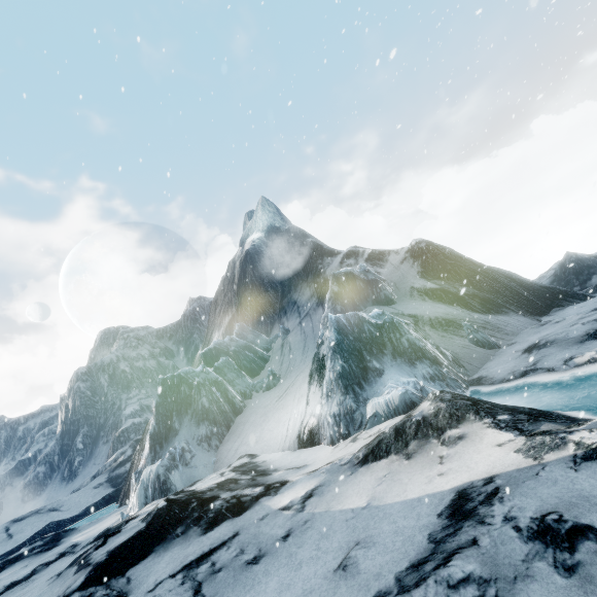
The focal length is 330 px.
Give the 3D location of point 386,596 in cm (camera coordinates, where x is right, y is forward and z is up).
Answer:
(112, 411, -383)

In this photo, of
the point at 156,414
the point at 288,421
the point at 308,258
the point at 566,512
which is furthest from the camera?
the point at 308,258

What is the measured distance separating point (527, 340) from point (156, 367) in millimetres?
64190

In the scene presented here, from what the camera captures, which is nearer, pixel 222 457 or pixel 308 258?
pixel 222 457

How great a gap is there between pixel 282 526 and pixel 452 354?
1402cm

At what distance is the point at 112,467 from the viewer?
128 feet

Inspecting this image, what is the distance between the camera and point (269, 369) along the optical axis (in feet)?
87.7

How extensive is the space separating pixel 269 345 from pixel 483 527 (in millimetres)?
30758

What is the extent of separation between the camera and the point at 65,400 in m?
61.5

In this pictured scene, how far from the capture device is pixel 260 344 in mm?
34792

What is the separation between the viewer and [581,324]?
14392 mm

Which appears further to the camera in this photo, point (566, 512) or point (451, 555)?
point (451, 555)

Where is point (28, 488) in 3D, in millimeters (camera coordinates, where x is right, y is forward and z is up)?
(-43483, 51599, -30683)

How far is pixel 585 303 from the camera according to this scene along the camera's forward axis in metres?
21.7

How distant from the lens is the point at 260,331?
37.5 m

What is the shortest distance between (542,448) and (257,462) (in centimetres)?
1306

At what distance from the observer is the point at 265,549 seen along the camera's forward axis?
701 centimetres

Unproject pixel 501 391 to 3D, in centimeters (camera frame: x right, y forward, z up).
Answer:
(775, 1254, -359)

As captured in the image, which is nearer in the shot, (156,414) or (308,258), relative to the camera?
(156,414)

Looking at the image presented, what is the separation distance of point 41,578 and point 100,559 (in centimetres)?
469

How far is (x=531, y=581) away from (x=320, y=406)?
13912mm

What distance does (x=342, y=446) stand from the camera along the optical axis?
41.0ft

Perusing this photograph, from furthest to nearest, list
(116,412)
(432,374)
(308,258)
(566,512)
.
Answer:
(116,412), (308,258), (432,374), (566,512)
